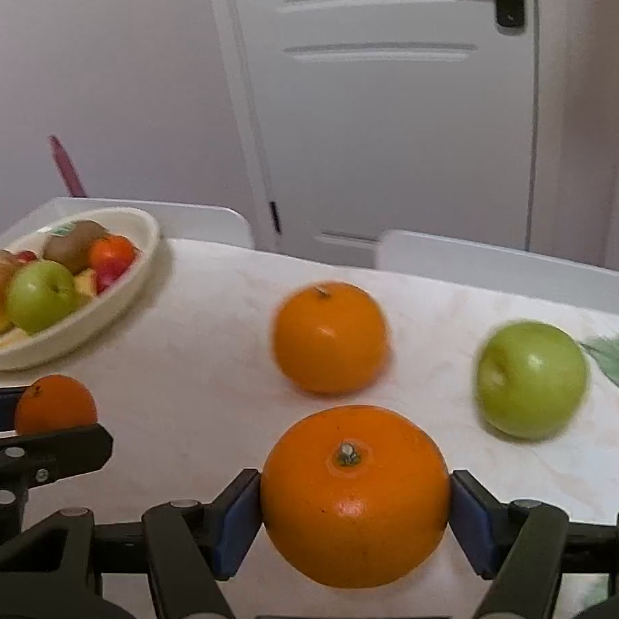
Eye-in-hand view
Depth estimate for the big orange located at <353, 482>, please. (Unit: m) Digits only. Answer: 0.112
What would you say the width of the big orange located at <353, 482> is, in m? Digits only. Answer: 0.046
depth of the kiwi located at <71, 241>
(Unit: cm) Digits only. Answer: 35.6
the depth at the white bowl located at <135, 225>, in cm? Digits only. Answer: 38.1
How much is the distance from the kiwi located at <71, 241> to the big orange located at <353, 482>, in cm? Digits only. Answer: 36.0
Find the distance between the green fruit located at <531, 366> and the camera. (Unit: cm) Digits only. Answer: 19.8
